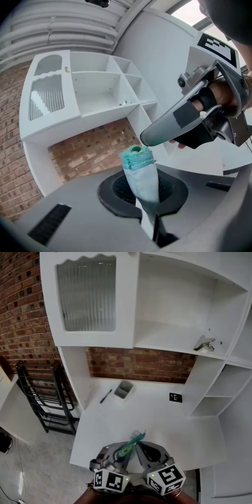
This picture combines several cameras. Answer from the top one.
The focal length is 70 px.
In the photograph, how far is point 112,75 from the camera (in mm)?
564

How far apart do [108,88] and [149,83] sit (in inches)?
20.81

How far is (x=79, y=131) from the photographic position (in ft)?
1.55

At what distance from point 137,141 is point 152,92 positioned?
564 millimetres

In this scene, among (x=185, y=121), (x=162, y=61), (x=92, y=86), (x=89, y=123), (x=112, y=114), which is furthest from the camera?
(x=162, y=61)

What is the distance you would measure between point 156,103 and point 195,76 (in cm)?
70.2

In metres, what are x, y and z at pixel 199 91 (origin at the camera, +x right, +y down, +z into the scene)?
(0.071, -0.035, 0.048)

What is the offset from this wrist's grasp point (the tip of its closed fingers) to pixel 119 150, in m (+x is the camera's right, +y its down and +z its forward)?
(-0.092, 0.175, 0.577)

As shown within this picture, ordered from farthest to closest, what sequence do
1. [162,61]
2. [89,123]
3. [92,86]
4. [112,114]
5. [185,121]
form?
[162,61], [92,86], [112,114], [89,123], [185,121]

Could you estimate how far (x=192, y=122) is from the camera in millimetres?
54

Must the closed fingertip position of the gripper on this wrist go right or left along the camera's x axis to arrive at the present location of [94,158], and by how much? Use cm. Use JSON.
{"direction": "left", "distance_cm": 28.3}

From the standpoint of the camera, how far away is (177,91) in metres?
0.63

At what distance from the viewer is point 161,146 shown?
0.52m

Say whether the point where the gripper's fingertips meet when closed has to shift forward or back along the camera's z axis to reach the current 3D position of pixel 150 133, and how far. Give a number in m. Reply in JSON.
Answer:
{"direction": "back", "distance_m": 0.024}

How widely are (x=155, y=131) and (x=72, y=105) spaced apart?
379mm

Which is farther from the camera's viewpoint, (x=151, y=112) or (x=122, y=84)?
(x=151, y=112)

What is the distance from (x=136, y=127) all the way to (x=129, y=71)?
2.474 ft

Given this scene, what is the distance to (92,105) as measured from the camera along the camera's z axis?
0.63 metres

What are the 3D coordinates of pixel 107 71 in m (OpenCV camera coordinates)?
(-0.222, -0.595, 0.720)

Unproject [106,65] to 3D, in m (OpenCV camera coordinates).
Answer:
(-0.247, -0.673, 0.700)

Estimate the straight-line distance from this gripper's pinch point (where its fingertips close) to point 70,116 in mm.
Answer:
340

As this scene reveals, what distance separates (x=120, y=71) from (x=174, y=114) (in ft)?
2.41

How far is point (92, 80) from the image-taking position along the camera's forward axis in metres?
0.52

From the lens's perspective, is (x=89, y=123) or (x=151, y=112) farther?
(x=151, y=112)

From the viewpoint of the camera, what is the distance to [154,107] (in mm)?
736

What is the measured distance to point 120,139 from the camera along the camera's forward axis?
0.73 m

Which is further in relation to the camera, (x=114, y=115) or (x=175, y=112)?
(x=114, y=115)
